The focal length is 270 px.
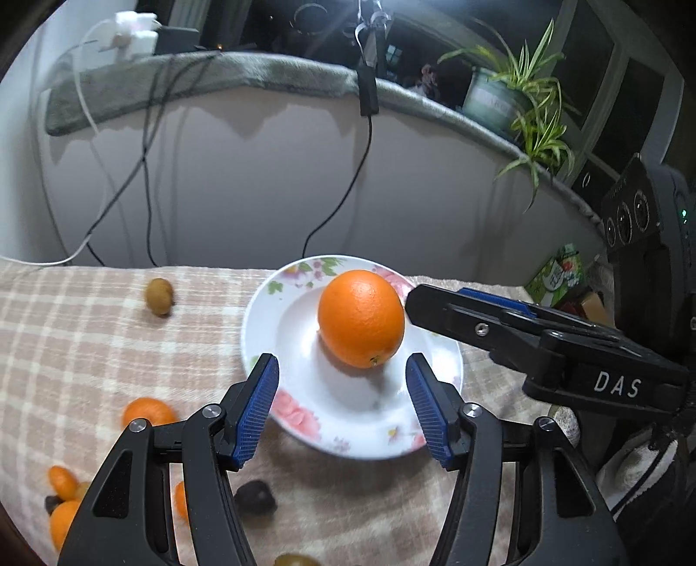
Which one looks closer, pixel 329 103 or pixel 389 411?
pixel 389 411

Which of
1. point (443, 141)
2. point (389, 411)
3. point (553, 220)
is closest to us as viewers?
point (389, 411)

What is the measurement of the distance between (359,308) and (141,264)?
415 millimetres

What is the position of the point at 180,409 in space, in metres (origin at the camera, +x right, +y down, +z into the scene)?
(-0.115, 0.084, 0.149)

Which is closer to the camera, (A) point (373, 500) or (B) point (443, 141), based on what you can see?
(A) point (373, 500)

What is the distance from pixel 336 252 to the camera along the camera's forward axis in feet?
1.51

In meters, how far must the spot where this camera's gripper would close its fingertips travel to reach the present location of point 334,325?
0.05

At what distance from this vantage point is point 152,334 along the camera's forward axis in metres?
0.18

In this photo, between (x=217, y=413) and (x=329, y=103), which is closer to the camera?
(x=217, y=413)

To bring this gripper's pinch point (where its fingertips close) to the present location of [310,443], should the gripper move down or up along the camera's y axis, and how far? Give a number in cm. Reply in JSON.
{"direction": "down", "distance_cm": 5.3}

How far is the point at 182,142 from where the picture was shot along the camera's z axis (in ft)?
0.83

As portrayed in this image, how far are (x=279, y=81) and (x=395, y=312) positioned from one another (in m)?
0.27

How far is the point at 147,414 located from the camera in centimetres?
11.4

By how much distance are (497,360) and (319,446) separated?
10.8 cm

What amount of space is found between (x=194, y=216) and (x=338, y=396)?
0.32 m

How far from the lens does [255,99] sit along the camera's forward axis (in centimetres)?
24.2

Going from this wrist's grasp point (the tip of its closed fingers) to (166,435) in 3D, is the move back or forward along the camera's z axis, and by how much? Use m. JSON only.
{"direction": "back", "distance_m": 0.068}

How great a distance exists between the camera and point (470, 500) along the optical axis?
0.04 meters

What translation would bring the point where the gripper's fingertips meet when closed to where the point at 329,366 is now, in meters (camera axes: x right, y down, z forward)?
(-0.011, 0.026, 0.075)

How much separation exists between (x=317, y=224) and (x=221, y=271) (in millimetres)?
198

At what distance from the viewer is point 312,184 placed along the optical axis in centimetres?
35.3

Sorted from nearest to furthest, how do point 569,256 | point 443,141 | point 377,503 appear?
point 377,503 → point 443,141 → point 569,256

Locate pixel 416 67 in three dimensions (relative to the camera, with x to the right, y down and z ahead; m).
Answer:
(0.284, -0.859, 0.740)

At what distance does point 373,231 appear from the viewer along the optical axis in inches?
17.51

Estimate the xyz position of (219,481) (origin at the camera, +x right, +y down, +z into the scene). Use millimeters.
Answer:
(-31, 48, 49)

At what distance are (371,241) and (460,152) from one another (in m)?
0.22

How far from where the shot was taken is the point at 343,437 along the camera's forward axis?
0.492ft
